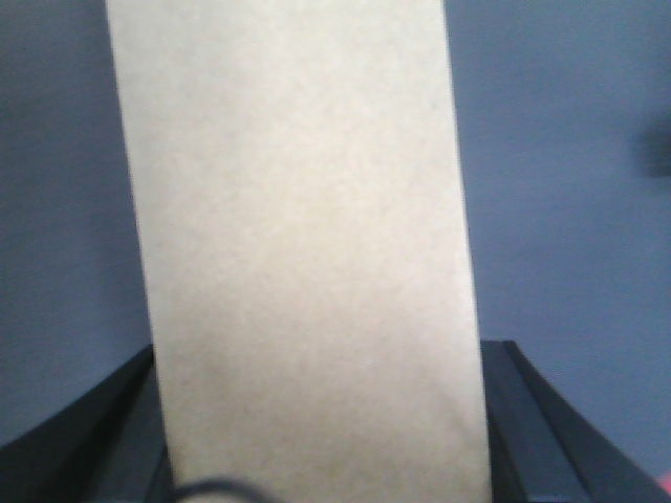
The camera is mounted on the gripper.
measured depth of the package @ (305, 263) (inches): 3
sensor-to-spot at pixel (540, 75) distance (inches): 16
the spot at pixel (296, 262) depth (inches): 3
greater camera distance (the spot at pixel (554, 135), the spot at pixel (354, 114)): spot at pixel (554, 135)
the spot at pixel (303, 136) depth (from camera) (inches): 3
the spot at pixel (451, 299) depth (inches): 3
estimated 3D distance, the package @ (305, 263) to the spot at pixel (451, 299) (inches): 1
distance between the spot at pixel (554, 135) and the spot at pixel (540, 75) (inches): 2
